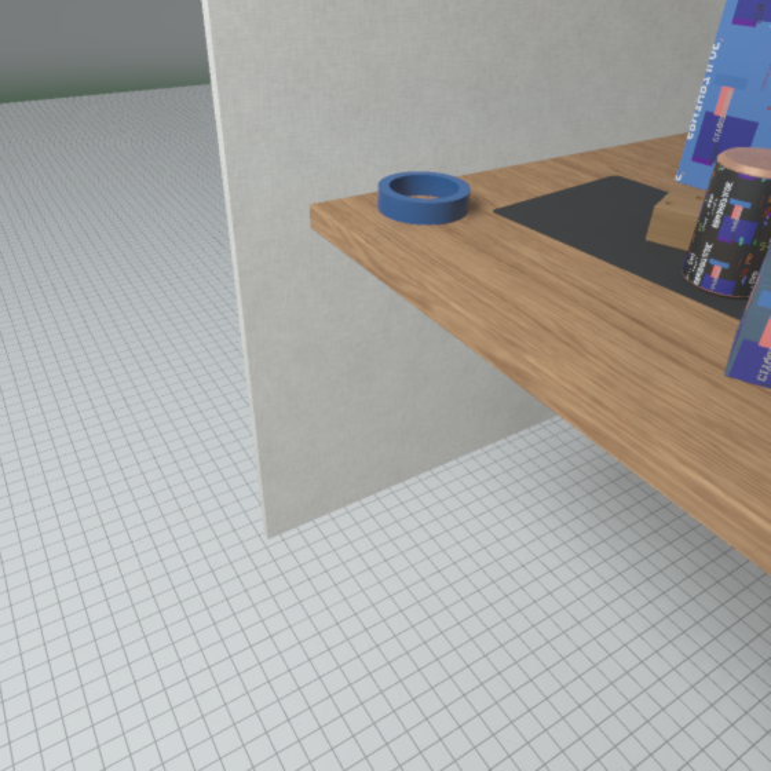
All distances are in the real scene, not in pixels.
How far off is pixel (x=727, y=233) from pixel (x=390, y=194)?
32.1 cm
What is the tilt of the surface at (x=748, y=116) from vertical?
0 degrees
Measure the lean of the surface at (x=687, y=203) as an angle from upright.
90 degrees
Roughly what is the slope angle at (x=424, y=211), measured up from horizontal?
90 degrees
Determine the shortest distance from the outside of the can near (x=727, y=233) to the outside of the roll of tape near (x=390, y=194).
22.5 cm
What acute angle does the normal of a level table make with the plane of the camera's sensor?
36 degrees
